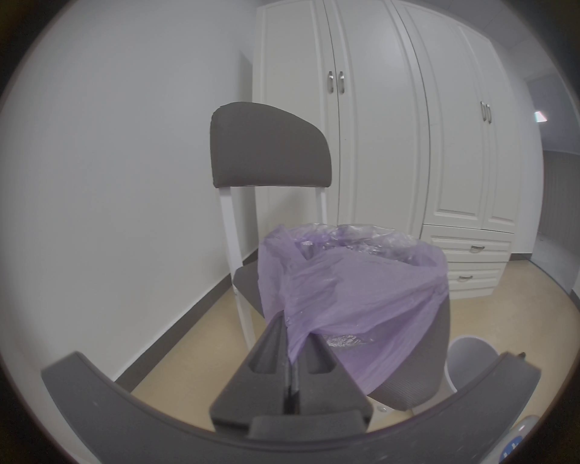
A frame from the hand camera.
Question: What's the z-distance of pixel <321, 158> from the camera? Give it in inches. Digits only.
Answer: 17.9

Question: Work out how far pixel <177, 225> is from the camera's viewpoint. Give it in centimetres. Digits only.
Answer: 55.5

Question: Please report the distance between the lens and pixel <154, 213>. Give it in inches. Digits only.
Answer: 17.8

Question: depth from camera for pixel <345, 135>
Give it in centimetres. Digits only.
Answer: 56.0

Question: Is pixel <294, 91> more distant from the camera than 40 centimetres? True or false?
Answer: true

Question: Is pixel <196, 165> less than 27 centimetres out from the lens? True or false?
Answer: false

